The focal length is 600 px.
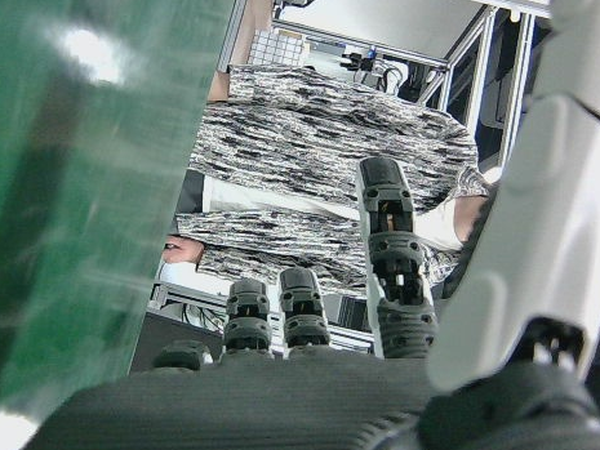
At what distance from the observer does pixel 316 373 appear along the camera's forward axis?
111 millimetres

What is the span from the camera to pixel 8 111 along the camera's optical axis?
0.110 meters

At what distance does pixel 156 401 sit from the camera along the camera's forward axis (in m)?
0.100

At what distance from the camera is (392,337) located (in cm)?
18.7

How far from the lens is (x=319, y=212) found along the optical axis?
4.400 ft

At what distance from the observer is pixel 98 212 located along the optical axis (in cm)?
17.9

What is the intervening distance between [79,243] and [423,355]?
106 mm

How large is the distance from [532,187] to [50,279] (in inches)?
4.82

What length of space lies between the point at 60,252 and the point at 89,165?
0.025 m

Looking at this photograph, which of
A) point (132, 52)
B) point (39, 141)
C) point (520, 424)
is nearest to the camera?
point (520, 424)

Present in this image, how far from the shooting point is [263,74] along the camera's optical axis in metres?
1.255

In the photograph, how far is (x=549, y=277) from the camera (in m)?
0.083

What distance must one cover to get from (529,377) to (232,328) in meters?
0.155

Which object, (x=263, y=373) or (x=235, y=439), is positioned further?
(x=263, y=373)

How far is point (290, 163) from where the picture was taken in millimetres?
1292

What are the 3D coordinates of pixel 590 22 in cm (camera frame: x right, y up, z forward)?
(4.1, 2.9, 8.7)

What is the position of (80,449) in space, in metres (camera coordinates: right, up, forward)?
(-0.034, -0.035, 0.092)

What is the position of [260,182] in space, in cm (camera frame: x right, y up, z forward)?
(-8.8, 9.4, 130.8)

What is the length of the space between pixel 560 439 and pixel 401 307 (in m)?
0.119

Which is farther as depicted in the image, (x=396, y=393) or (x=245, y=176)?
(x=245, y=176)

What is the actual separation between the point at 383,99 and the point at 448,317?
122.8 cm

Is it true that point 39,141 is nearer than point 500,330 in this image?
No

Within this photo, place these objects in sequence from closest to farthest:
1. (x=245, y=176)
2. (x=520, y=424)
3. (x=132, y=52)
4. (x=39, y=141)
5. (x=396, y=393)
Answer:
(x=520, y=424) < (x=396, y=393) < (x=39, y=141) < (x=132, y=52) < (x=245, y=176)
